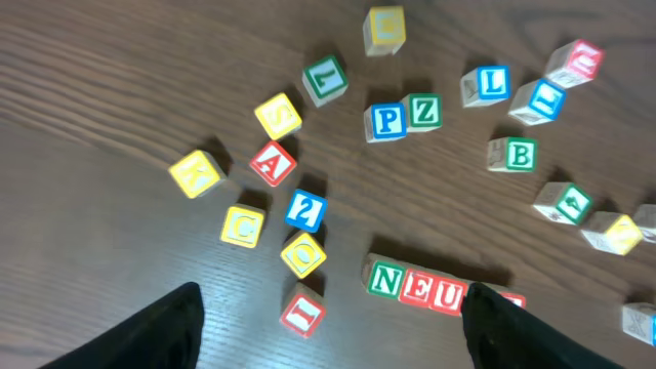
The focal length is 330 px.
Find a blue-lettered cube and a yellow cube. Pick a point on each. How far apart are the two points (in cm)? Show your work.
Blue-lettered cube: at (385, 128), depth ≈ 29.0 cm
Yellow cube: at (279, 117), depth ≈ 28.0 cm
Gap in the image plane ≈ 9.2 cm
Depth gap = 29.0 - 28.0 = 1.0 cm
Straight-line distance = √(gap in the image plane² + depth gap²) = √(9.2² + 1.0²) = 9.3 cm
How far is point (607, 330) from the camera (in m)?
0.353
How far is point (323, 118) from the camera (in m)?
0.314
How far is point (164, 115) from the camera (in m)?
0.298
